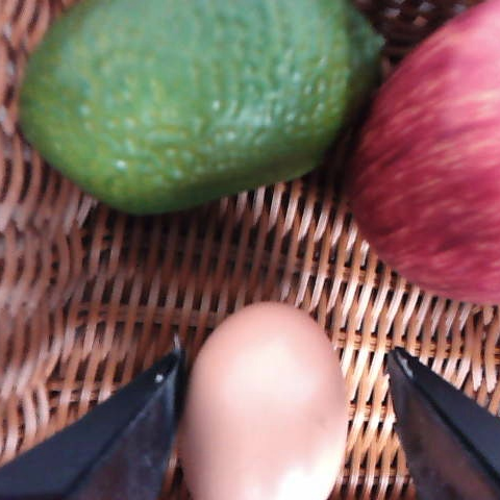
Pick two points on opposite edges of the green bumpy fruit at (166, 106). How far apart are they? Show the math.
Actual span: about 7.2 cm
Edges: (20, 106), (356, 106)
Span in the image = 356 - 20 = 336 px
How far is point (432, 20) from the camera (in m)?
0.136
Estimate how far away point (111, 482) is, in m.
0.083
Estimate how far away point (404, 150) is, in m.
0.097
